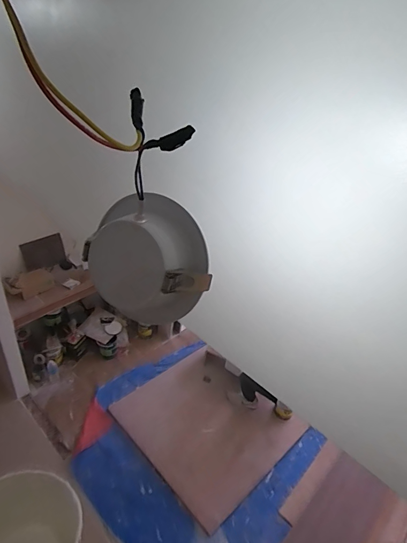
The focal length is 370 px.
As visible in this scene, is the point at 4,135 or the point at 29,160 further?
the point at 29,160

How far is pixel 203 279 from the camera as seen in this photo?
0.961 feet

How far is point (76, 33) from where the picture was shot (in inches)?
36.66

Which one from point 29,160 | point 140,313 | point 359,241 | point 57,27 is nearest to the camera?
point 140,313

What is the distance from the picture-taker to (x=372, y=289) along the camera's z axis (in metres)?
0.707

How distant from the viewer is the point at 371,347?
0.703 metres

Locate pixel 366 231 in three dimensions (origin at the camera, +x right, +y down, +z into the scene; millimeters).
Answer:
(306, -75, 700)

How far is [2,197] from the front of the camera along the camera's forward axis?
243.7cm

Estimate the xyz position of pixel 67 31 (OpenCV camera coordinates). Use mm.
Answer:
(-343, -605, 939)

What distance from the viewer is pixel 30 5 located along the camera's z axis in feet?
2.939

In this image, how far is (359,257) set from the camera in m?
0.718

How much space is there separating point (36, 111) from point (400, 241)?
2043mm

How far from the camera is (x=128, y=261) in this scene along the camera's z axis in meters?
0.283

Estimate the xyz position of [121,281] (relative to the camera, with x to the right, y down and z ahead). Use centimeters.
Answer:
(-6.3, 0.8, 28.8)

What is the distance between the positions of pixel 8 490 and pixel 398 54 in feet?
7.007

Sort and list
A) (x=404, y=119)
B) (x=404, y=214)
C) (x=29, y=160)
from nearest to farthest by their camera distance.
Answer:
1. (x=404, y=119)
2. (x=404, y=214)
3. (x=29, y=160)

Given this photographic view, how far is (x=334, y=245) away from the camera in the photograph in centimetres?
74.8

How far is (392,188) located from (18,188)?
2450mm

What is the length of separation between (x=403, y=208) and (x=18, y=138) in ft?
7.178

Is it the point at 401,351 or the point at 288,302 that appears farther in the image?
the point at 288,302

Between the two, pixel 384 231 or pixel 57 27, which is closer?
pixel 384 231

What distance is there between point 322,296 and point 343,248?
11.2 centimetres

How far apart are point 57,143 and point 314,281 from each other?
2.031 meters
